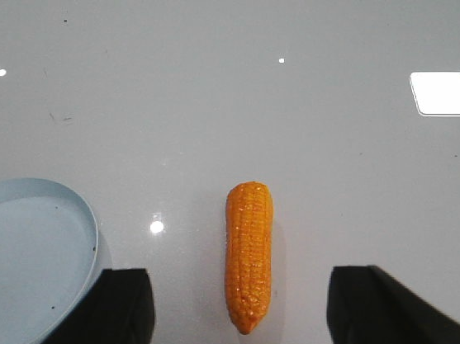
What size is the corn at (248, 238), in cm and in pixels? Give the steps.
Real size ~ 13.3 cm
Endpoints: (246, 333), (250, 182)
Apparent size = sqrt((250 - 246)**2 + (333 - 182)**2) = 151 px
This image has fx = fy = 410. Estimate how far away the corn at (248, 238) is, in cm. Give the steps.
Depth = focal length * real size / apparent size = 410 * 13.3 / 151 = 36.1 cm
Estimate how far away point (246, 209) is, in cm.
35.8
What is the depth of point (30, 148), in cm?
47.7
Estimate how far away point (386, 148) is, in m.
0.451
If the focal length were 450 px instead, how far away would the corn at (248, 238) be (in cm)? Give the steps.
Depth = focal length * real size / apparent size = 450 * 13.3 / 151 = 39.6 cm
